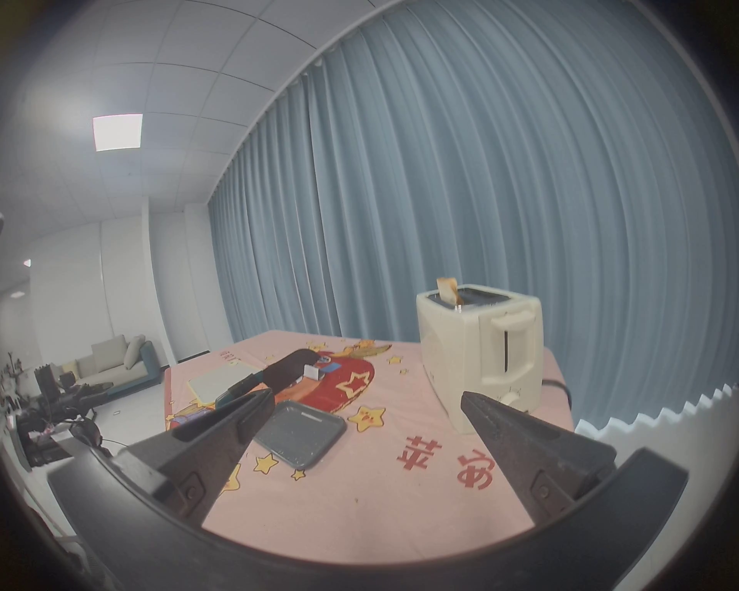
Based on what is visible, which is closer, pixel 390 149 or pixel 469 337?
pixel 469 337

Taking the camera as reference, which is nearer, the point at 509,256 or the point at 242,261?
the point at 509,256

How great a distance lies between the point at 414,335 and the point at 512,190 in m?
0.873

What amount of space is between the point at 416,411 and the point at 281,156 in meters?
2.012

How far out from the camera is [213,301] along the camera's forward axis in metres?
3.107

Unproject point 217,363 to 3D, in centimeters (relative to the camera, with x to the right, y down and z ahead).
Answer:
(-57.6, 25.8, 62.6)

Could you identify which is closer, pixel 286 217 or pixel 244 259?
pixel 286 217

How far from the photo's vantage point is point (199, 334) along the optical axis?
9.782 feet

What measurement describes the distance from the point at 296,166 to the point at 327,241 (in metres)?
0.729

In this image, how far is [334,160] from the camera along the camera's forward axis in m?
1.199

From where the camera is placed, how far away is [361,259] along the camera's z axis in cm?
120.1

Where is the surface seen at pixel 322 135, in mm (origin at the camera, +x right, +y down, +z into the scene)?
(-327, -1128, 1158)

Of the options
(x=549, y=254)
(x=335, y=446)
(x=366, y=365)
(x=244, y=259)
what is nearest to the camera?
(x=335, y=446)

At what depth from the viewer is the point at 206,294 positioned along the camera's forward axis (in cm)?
301.3

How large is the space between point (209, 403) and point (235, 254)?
2.629 meters

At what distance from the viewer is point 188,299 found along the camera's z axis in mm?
2860

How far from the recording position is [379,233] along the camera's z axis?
107.3 cm

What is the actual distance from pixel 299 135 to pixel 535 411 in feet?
6.485

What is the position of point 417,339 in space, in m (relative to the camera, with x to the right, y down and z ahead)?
(0.267, 0.245, 1.085)

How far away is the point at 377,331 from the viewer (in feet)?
4.099

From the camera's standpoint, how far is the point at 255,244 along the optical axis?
1.972 meters

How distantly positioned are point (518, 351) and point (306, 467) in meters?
0.299

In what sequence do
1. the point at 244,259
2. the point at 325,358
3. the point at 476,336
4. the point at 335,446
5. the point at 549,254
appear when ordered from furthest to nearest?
the point at 244,259
the point at 549,254
the point at 325,358
the point at 335,446
the point at 476,336
